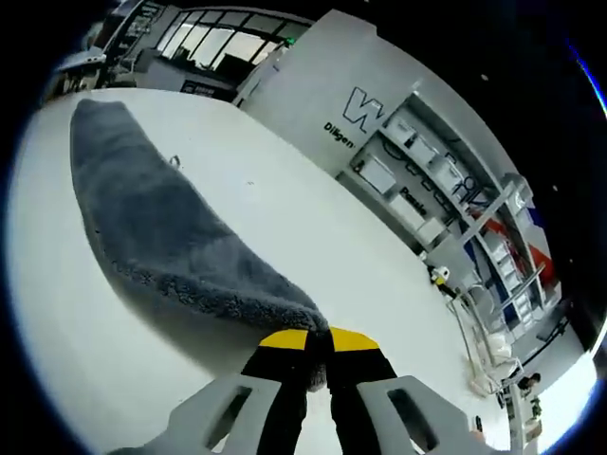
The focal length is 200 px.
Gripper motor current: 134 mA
Less than 38 inches from the camera: is that where the spot @ column 456, row 207 is? Answer yes or no. -> no
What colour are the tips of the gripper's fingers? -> The tips of the gripper's fingers are yellow.
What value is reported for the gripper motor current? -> 134 mA
From the camera, how far is the spot @ column 285, row 227? Answer in a sentence. -> It's roughly 14.1 inches from the lens.
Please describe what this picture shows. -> A robotic gripper holds one end of a piece of cloth above a white surface, with shelves and windows visible in the background.
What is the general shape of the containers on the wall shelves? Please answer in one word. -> Rectangular
How far off is the towel @ column 161, row 227 from whoever took this picture? Tell me briefly. -> 6.6 inches, roughly.
Depth to the spot at column 251, row 282, please. Tell me briefly. -> 7.6 inches.
